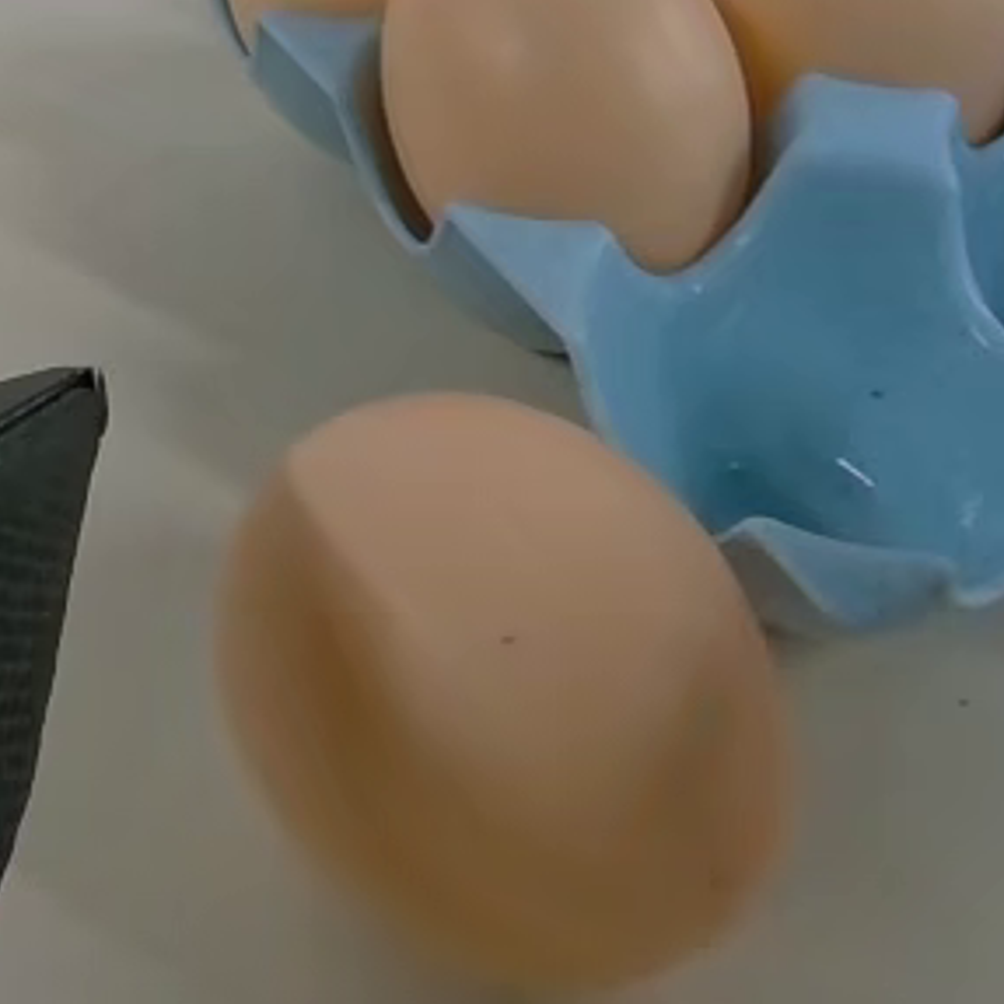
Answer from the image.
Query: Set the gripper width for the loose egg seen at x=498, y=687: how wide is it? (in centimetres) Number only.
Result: 5
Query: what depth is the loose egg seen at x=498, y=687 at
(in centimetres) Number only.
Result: 10
